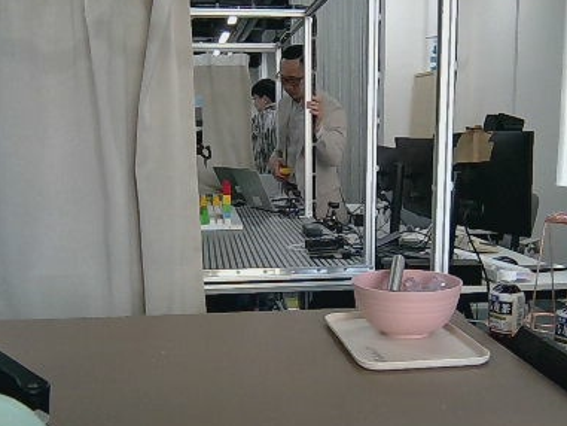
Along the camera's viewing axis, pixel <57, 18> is 6.2 ft out.
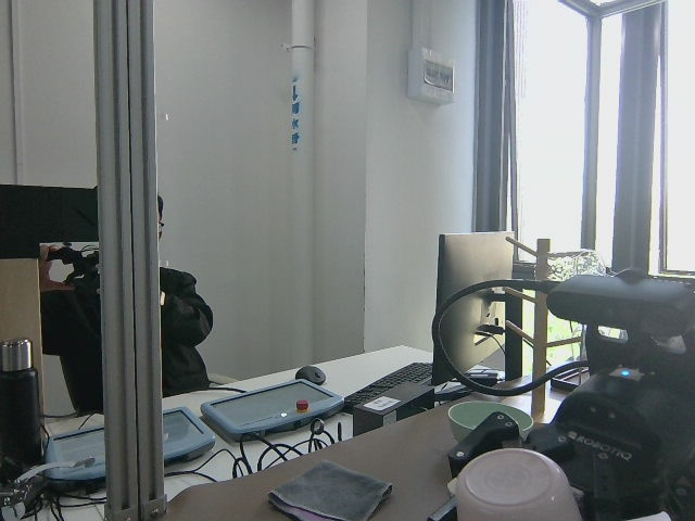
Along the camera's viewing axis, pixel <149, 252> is 2.0 ft out.
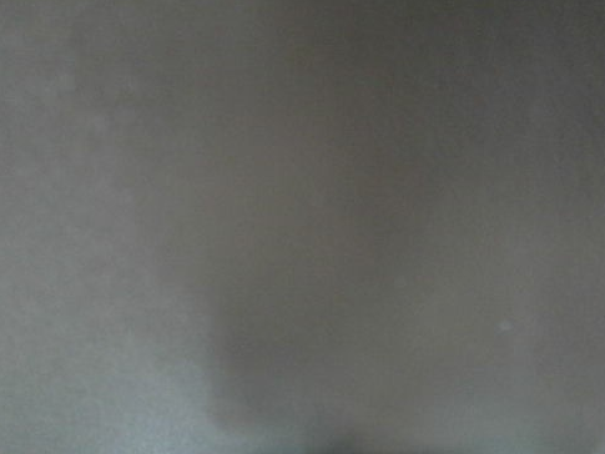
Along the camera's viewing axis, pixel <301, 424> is 0.3 ft out.
